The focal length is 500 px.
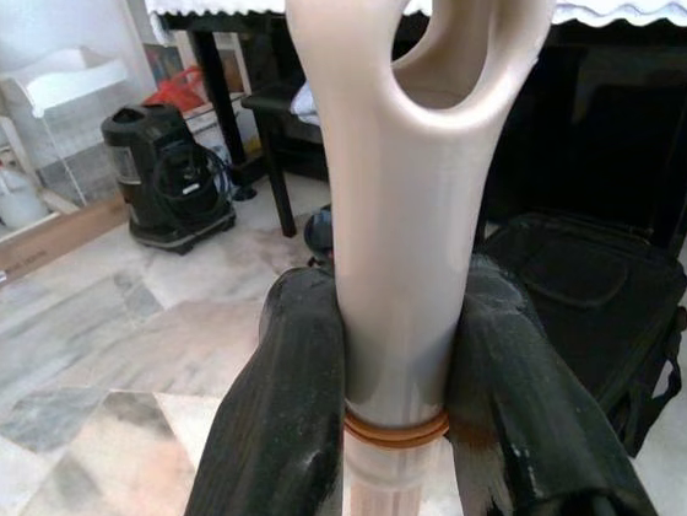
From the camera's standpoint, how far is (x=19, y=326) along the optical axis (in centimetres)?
137.1

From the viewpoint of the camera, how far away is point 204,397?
3.592 ft

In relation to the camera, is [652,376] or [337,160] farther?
[652,376]

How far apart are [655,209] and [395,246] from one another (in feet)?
3.788

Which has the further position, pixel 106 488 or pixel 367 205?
pixel 106 488

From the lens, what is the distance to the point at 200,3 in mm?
1284

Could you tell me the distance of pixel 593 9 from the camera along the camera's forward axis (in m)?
0.779

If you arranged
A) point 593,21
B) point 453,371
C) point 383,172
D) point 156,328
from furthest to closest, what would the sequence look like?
point 156,328 > point 593,21 > point 453,371 > point 383,172

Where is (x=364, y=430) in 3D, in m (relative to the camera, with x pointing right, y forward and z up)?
(0.004, 0.092, -0.032)

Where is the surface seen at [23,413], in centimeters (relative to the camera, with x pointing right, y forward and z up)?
(-71.4, 112.3, -34.8)

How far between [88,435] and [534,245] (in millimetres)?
1010

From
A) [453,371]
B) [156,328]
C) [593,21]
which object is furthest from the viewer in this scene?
[156,328]

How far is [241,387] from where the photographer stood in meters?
0.072

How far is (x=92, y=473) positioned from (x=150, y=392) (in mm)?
196

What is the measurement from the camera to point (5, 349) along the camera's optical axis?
4.265 ft

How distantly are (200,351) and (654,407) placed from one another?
976mm

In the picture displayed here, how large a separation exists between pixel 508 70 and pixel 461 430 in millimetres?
53

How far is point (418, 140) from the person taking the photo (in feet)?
0.198

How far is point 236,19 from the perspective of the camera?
1.252m

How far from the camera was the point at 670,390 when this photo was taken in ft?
2.980

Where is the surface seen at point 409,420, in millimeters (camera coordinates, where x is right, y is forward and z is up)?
(12, 89, -29)

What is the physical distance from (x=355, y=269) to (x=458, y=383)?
25 millimetres

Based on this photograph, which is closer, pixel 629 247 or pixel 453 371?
pixel 453 371
